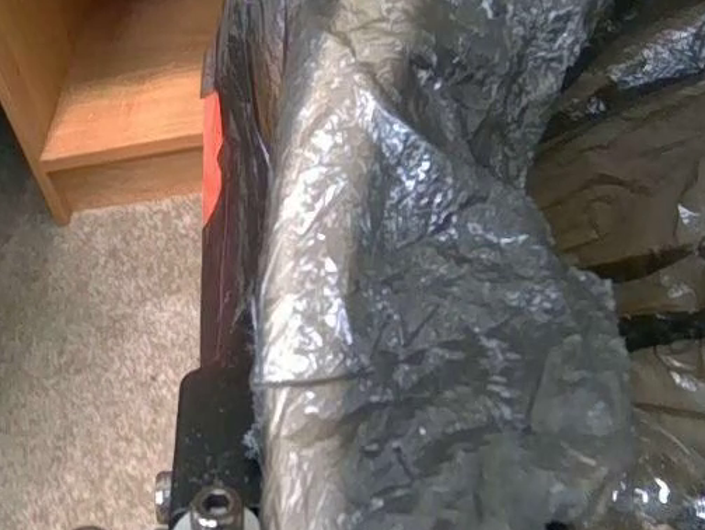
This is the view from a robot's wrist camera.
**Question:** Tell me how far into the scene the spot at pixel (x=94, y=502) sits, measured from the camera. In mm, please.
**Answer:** Approximately 519 mm.

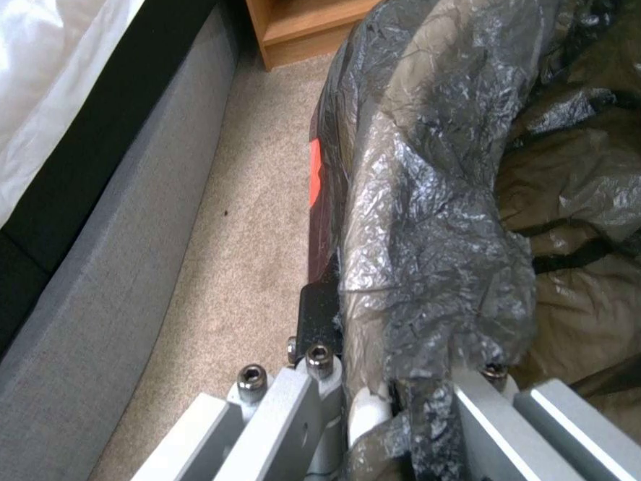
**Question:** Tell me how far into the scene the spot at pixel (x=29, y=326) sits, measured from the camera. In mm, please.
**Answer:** Approximately 446 mm.

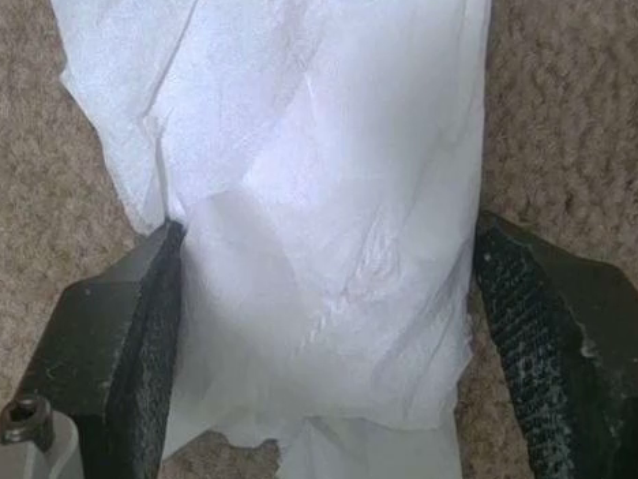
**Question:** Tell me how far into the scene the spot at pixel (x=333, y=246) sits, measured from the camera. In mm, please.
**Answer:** Approximately 114 mm.

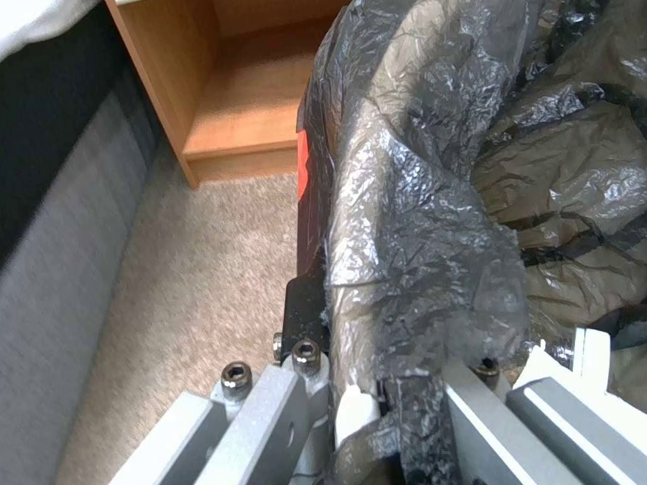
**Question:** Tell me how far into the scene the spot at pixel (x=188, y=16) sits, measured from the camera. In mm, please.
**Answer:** Approximately 658 mm.

